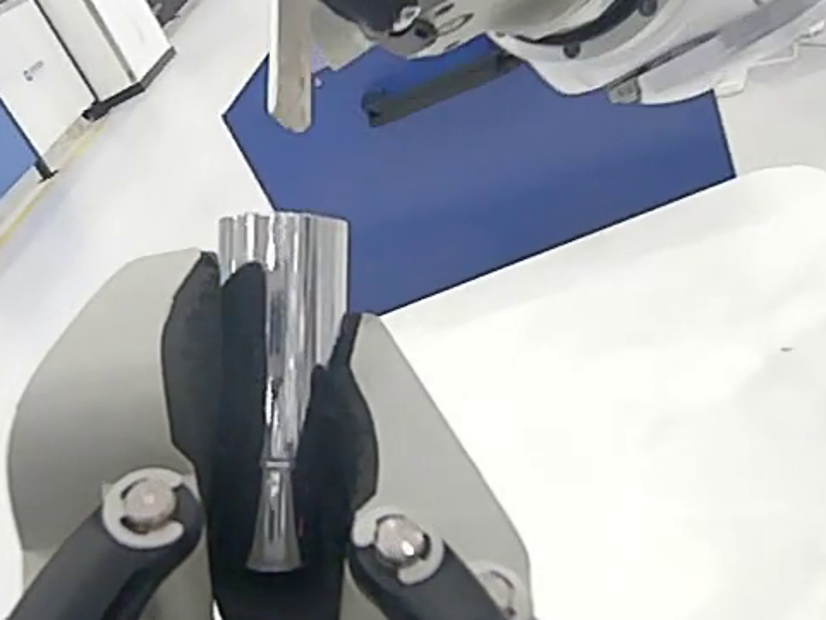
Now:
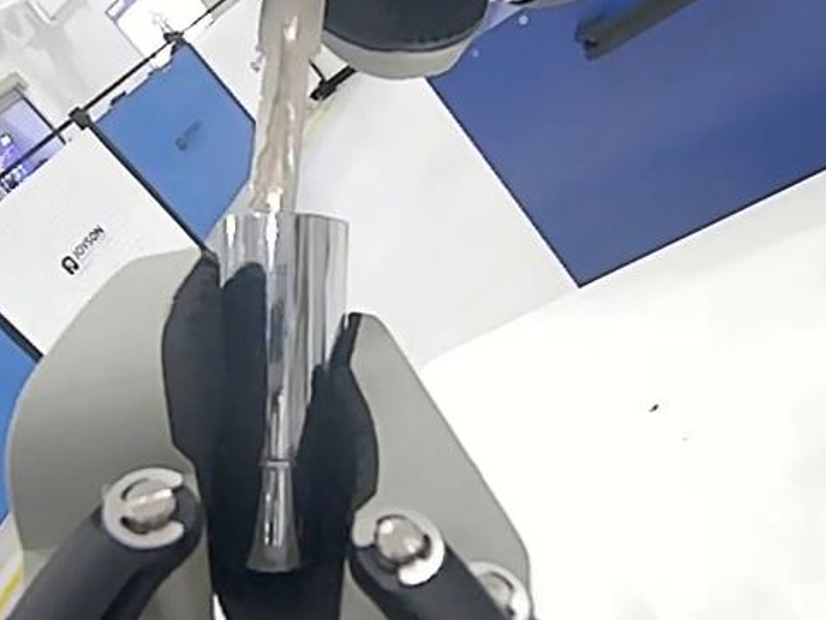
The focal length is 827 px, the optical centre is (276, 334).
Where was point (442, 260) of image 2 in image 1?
hidden
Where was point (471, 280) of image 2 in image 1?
hidden
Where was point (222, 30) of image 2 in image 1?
out of view
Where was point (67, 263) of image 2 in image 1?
out of view
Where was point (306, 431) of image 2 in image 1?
moved
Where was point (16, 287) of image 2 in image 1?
out of view
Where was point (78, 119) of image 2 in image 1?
out of view
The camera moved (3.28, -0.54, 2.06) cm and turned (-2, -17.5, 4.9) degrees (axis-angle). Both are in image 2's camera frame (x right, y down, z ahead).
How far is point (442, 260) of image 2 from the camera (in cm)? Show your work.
Same point in image 1: hidden, so can't triangulate
Depth by eye ≈ 264.8 cm
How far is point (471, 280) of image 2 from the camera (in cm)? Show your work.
Same point in image 1: hidden, so can't triangulate
Depth by eye ≈ 238.9 cm
